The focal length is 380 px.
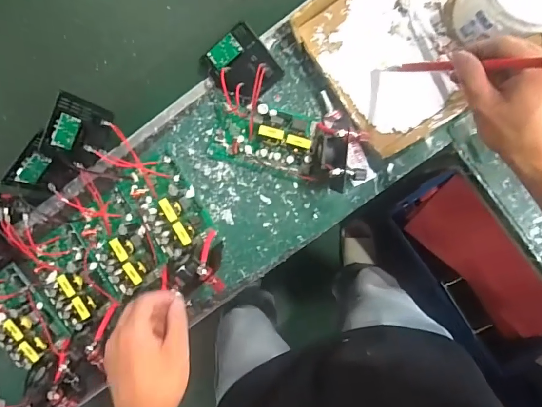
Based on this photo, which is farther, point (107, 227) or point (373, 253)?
point (373, 253)

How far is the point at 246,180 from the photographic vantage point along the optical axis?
1.888 feet

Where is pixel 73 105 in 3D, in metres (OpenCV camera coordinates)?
(-0.266, -0.132, 0.518)

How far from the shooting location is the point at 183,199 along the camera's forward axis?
1.872 feet

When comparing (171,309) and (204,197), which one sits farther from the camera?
(204,197)

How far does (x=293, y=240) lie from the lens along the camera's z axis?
57.8 centimetres

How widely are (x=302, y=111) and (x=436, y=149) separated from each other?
0.20 meters

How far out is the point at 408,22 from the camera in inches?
21.46

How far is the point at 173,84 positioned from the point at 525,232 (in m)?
0.56

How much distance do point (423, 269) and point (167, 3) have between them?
2.932 feet

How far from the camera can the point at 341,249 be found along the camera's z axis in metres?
1.30

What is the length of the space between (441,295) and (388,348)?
0.63m

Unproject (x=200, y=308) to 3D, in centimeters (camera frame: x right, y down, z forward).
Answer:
(-10.9, 16.0, 58.8)

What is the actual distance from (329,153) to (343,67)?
14.8 centimetres

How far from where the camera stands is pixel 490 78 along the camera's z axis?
1.143 ft

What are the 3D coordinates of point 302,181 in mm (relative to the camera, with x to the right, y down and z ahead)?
(48, -33, 572)

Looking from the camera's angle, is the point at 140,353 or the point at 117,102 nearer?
the point at 140,353

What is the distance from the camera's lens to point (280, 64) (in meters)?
0.57

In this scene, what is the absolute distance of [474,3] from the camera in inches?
18.84

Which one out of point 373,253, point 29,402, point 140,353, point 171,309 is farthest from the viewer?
point 373,253

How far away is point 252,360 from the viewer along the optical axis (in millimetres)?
553

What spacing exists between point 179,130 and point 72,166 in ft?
0.52

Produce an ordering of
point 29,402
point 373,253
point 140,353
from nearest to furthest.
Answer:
point 140,353 < point 29,402 < point 373,253
